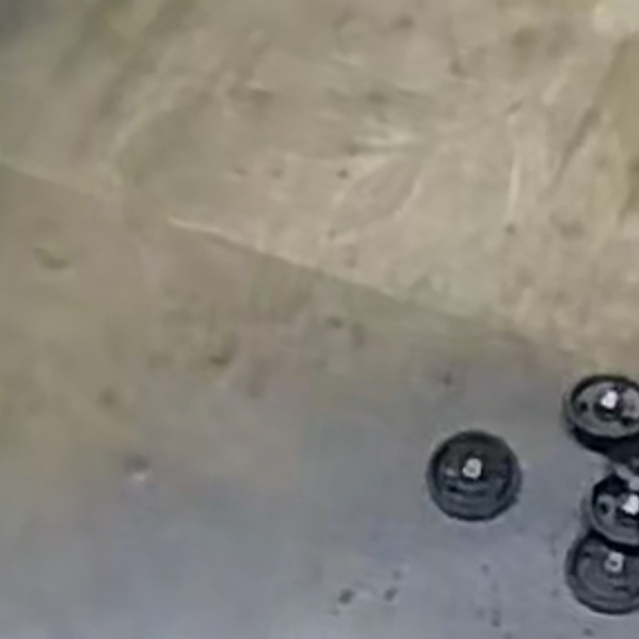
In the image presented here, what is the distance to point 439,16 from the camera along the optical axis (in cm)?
42.7

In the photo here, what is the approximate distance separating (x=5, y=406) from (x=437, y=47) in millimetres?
140

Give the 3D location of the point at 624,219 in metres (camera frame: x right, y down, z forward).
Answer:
(0.073, -0.024, 0.393)

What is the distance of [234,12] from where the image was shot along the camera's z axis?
434 mm

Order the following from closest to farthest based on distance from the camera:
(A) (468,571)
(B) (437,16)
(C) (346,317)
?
(A) (468,571), (C) (346,317), (B) (437,16)

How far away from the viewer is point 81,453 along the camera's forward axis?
1.228 feet

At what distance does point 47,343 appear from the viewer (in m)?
0.388

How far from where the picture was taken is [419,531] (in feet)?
1.165

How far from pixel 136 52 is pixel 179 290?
0.231 ft

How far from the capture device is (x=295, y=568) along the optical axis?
1.162 ft

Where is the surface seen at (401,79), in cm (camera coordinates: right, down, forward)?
(2.1, -6.0, 41.8)

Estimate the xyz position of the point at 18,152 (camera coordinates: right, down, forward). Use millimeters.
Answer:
(-72, -40, 412)

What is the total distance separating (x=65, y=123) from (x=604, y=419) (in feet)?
0.505

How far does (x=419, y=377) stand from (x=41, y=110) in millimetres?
120

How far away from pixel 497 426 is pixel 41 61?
15.4 centimetres

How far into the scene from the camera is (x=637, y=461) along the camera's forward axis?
35.5 cm

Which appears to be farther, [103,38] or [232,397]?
[103,38]

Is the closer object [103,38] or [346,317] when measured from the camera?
[346,317]

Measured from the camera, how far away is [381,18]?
428 mm

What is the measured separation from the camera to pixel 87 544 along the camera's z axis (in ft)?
1.191

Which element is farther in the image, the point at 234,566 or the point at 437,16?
the point at 437,16

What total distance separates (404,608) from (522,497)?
0.118ft

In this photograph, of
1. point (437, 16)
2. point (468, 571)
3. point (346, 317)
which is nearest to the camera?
point (468, 571)
